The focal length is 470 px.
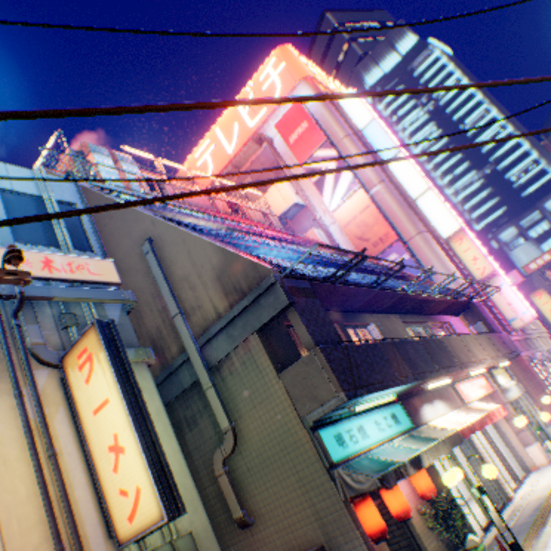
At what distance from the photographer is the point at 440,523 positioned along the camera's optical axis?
485 inches

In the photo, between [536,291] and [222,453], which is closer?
[222,453]

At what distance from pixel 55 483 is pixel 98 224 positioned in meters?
9.20

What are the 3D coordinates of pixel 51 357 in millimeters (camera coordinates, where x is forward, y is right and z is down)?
(8289, -4101, 1501)

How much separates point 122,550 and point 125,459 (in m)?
1.60

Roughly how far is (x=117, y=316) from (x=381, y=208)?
81.7 ft

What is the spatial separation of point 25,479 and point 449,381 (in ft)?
42.5

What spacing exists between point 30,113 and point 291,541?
9.93 meters

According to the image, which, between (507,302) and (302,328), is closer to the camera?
(302,328)

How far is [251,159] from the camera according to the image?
39.4 m

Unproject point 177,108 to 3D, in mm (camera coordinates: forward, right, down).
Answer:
(2588, -541, -899)

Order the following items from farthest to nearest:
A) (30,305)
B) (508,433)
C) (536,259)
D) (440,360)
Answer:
(536,259) > (508,433) > (440,360) > (30,305)

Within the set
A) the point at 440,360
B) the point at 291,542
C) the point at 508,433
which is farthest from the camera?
the point at 508,433

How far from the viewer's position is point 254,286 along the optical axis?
10.8 meters

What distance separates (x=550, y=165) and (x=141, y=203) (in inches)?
3337

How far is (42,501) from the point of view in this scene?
685 centimetres

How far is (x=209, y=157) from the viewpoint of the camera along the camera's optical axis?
41.9 metres

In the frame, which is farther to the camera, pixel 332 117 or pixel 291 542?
pixel 332 117

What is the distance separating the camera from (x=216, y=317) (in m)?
11.4

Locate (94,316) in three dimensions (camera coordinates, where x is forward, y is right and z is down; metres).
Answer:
(9.93, -3.93, 0.89)

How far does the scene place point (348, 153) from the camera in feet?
112

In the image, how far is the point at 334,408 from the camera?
9441 millimetres

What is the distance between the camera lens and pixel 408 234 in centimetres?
3116
